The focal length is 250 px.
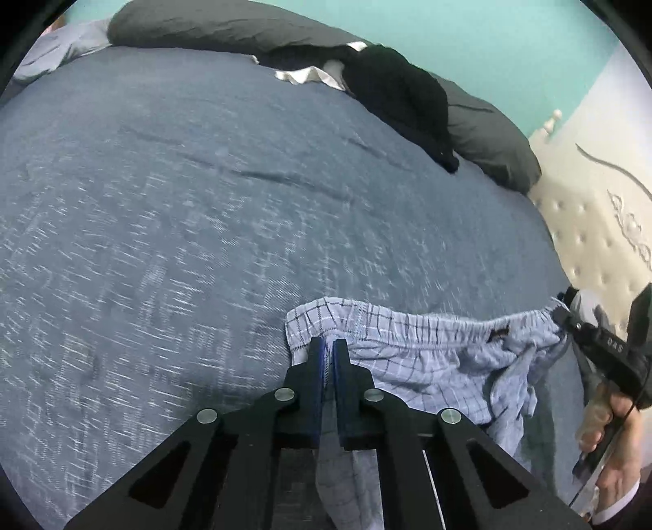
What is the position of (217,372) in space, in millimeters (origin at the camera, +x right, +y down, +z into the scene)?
(-61, 53, 124)

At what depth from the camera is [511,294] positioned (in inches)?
13.49

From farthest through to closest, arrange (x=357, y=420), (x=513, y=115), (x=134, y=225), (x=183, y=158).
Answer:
(x=513, y=115)
(x=183, y=158)
(x=134, y=225)
(x=357, y=420)

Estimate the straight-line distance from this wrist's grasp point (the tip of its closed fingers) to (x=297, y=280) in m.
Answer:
0.060

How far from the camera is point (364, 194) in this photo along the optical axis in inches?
11.14

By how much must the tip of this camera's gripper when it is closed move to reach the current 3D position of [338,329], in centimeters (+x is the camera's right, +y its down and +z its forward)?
(0.7, -0.4, 2.0)

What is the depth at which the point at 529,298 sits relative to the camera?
0.380 metres

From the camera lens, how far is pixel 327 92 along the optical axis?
0.495m

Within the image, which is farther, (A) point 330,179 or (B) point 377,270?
(A) point 330,179

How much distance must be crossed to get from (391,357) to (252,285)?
0.332 feet

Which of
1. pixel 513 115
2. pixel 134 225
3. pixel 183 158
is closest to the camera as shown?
pixel 134 225

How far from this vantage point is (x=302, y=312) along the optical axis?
0.515ft

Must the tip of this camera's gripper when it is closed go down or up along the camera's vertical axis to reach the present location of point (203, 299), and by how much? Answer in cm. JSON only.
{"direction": "up", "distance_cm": 2.2}

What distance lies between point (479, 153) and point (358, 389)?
963mm

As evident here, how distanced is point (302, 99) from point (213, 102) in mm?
195

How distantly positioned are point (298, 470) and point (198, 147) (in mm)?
283

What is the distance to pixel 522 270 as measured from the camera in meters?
0.431

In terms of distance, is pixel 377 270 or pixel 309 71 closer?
pixel 377 270

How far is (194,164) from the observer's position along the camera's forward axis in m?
0.193

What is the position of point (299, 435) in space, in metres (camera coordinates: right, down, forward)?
(-0.008, 0.044, 0.060)

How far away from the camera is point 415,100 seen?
57.5cm

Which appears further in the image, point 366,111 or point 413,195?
point 366,111

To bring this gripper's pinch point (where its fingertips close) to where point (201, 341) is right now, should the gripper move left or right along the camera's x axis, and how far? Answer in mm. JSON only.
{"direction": "left", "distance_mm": 72}

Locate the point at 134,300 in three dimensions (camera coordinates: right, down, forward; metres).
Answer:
(-0.115, 0.013, 0.118)

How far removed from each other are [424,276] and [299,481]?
216mm

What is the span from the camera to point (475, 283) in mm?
294

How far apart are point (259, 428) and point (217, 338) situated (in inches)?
3.47
